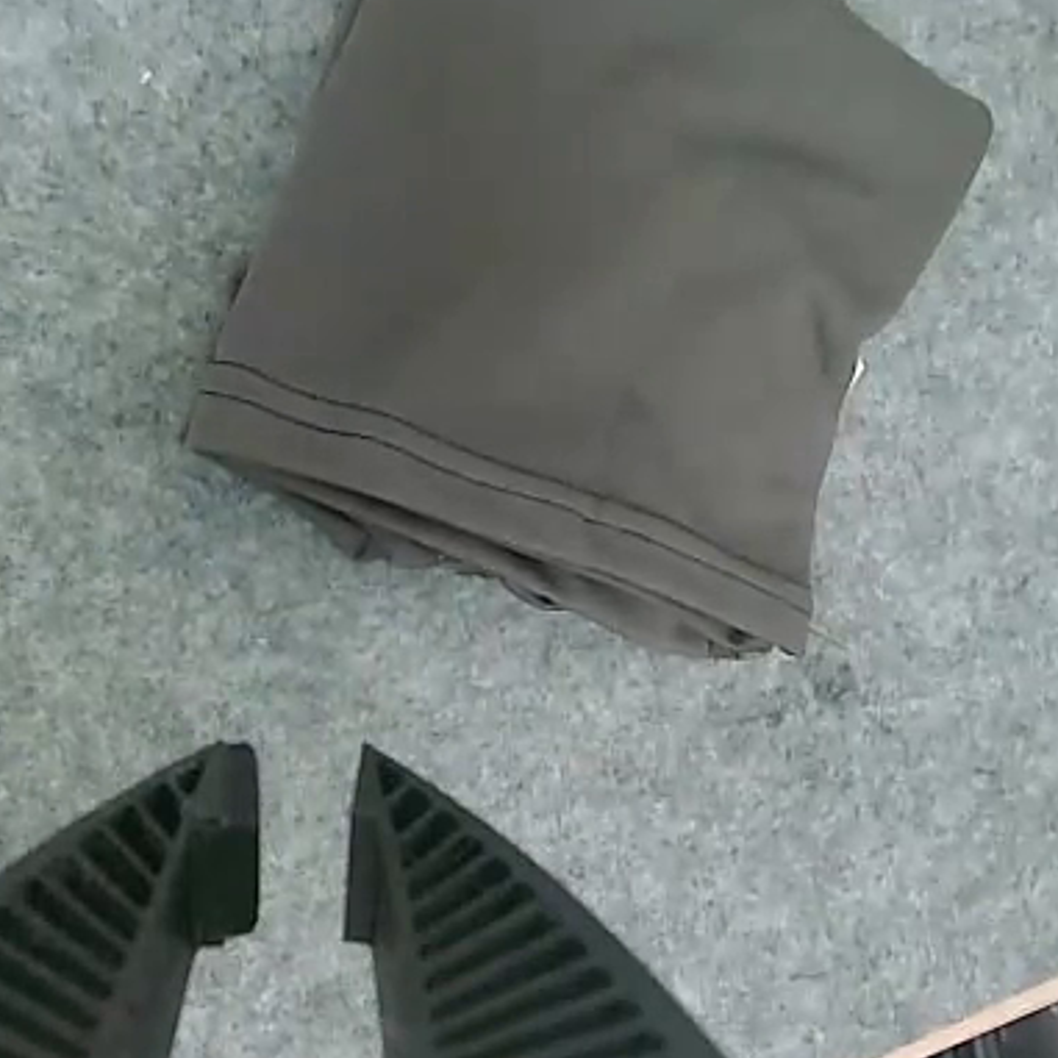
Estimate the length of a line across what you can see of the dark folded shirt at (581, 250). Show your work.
Physical size ≈ 14.3 cm
Endpoints: (299, 147), (859, 353)
Size in the image = √((859 - 299)² + (353 - 147)²) = 597 px
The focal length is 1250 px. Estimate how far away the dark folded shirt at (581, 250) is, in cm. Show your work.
Distance from the camera = focal length × physical size / size in the image = 1250 × 14.3 / 597 = 29.9 cm
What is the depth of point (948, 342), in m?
0.327
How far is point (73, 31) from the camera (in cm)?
26.9
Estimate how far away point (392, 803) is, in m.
0.125
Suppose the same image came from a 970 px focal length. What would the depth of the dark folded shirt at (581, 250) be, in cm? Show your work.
Distance from the camera = focal length × physical size / size in the image = 970 × 14.3 / 597 = 23.2 cm
